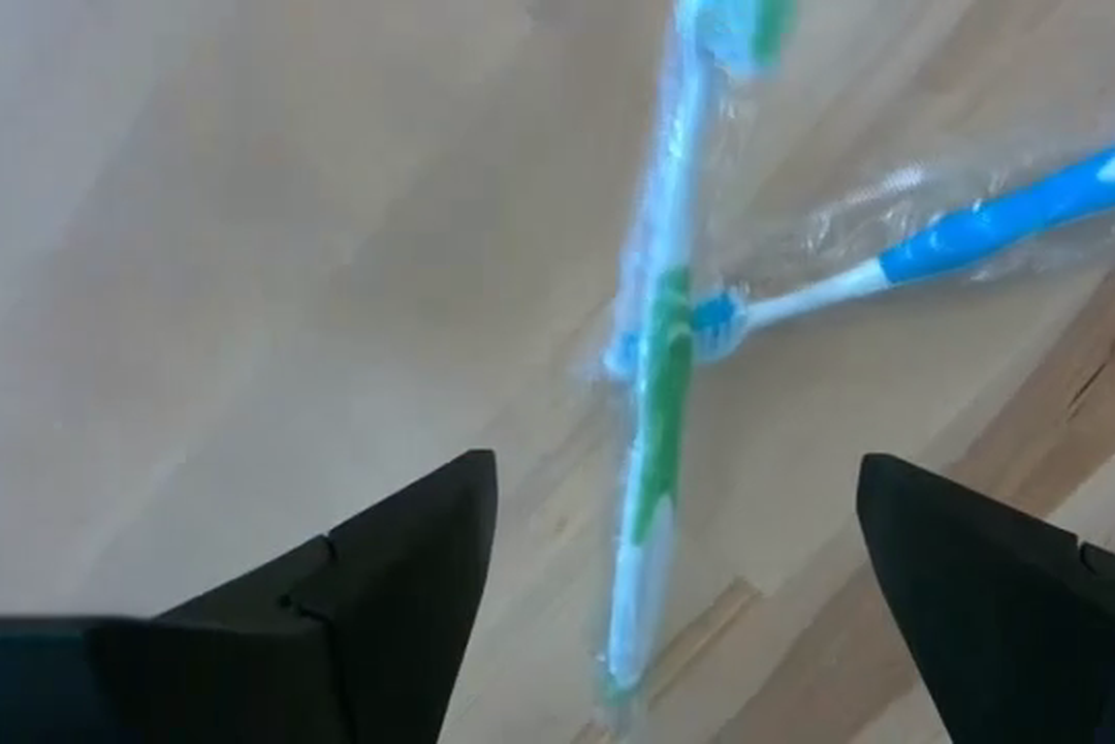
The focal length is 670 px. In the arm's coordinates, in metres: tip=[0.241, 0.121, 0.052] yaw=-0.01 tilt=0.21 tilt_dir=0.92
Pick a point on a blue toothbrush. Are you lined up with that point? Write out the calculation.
Blue toothbrush: at (988, 215)
Spot straight below the gripper: (648, 439)
Gap right in the image ≈ 0.077 m
Gap up in the image ≈ 0.047 m
Image right, in the arm's axes = (cos(yaw), sin(yaw)) = (cos(-0.01), sin(-0.01)) = (1.000, -0.010)
Image up, in the arm's axes = (-sin(yaw), cos(yaw)) = (0.010, 1.000)
Move = gap right × image right + gap up × image up = 0.077 × (1.000, -0.010) + 0.047 × (0.010, 1.000) = (0.077, 0.046) m
Target = tip + move = (0.241, 0.121) + (0.077, 0.046) = (0.318, 0.167) m
Distance to move = √(0.077² + 0.046²) = 0.090 m
Lined up (within 0.02 m)? 0.090 ≥ 0.02, so no
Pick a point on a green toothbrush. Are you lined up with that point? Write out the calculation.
Green toothbrush: at (657, 393)
Spot straight below the gripper: (648, 439)
Gap right in the image ≈ 0.002 m
Gap up in the image ≈ 0.010 m
Image right, in the arm's axes = (cos(yaw), sin(yaw)) = (cos(-0.01), sin(-0.01)) = (1.000, -0.010)
Image up, in the arm's axes = (-sin(yaw), cos(yaw)) = (0.010, 1.000)
Move = gap right × image right + gap up × image up = 0.002 × (1.000, -0.010) + 0.010 × (0.010, 1.000) = (0.002, 0.010) m
Target = tip + move = (0.241, 0.121) + (0.002, 0.010) = (0.243, 0.131) m
Distance to move = √(0.002² + 0.010²) = 0.010 m
Lined up (within 0.02 m)? 0.010 < 0.02, so yes
